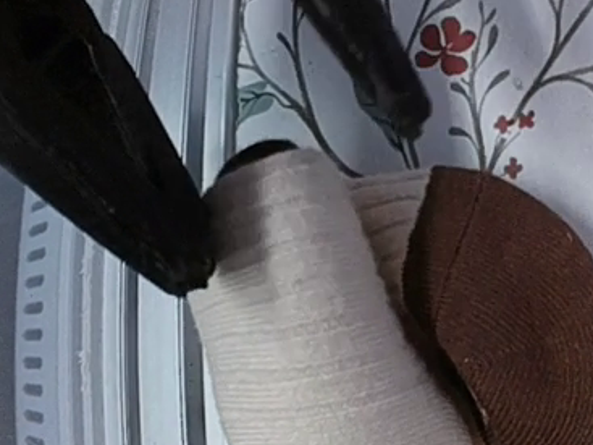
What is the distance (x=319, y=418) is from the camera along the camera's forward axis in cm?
8.1

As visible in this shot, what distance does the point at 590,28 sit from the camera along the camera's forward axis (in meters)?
0.104

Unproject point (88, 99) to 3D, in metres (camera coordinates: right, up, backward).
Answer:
(-0.036, 0.021, -0.090)

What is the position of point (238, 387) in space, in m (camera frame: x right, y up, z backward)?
(-0.010, -0.027, -0.088)

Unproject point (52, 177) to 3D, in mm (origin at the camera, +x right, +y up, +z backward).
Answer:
(-34, 6, -72)

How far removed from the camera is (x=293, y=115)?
148 mm

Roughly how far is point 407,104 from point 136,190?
43mm

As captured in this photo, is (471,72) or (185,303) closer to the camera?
(471,72)

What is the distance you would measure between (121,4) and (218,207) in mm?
166

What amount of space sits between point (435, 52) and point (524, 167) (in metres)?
0.038

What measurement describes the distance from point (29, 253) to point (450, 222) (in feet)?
0.623

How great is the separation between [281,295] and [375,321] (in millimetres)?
16

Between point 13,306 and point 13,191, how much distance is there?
2.21 inches

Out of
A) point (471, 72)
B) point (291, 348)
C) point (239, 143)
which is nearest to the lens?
point (291, 348)

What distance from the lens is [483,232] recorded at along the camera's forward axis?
94 mm

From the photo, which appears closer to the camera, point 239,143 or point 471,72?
point 471,72

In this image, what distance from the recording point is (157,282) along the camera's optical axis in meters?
0.080

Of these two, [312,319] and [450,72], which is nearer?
[312,319]

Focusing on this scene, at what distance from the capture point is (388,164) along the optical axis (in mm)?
128

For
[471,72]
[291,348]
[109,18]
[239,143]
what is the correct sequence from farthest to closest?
[109,18] → [239,143] → [471,72] → [291,348]

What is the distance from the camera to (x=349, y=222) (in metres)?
0.093

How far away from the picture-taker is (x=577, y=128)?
10.2cm

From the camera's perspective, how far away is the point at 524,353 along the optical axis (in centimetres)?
8.6
